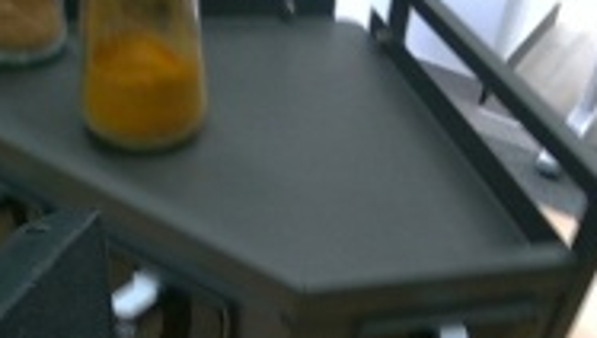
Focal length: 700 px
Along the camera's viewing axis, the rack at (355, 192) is 14 inches out.
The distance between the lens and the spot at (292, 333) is 9 inches.
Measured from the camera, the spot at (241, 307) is 10 inches away.
